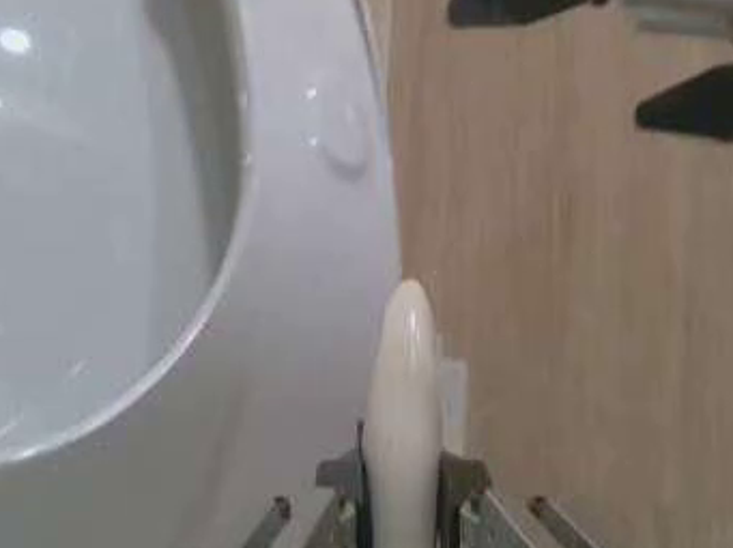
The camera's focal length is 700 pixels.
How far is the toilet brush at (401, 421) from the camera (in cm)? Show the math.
Actual size ≈ 2.1 cm
Endpoints: (364, 421), (441, 421)
Apparent size = 441 - 364 = 77 px
Distance from the camera = focal length * actual size / apparent size = 700 * 2.1 / 77 = 19.1 cm
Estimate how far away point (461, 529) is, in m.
0.17
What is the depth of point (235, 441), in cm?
28.4
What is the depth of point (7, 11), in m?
0.33
